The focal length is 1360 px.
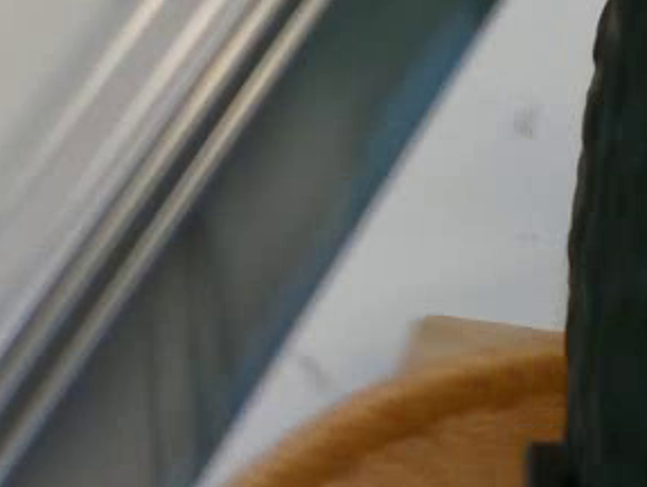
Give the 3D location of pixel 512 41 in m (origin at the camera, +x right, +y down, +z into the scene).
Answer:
(0.078, -0.083, 0.560)

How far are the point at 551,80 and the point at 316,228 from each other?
0.356m

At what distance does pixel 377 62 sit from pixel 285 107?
0.092 m

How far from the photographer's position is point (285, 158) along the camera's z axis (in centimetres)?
82.0

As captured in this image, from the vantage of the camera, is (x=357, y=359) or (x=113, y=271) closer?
(x=357, y=359)

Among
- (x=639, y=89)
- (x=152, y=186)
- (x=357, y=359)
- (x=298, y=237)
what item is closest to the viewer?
(x=639, y=89)

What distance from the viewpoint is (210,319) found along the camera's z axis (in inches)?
32.50

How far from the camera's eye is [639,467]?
0.506 ft

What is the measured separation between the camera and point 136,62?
25.29 inches

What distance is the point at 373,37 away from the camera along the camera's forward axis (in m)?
0.845

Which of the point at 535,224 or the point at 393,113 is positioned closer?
the point at 535,224

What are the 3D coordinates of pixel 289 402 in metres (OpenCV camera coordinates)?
(-0.013, 0.060, 0.510)

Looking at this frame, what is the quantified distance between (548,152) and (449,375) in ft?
0.547

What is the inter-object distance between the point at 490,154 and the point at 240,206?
0.952 feet

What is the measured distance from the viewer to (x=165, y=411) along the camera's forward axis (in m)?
0.825

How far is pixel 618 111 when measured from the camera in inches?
5.97

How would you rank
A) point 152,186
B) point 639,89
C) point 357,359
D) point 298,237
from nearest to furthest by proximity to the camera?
1. point 639,89
2. point 357,359
3. point 152,186
4. point 298,237

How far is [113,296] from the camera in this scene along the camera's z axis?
0.625 metres

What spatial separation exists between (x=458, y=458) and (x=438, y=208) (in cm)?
14.7

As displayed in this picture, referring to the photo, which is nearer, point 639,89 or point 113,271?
point 639,89

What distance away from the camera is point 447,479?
41.1cm

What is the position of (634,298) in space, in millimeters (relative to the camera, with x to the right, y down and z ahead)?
(35, 6, 152)

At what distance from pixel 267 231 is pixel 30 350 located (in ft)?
0.870
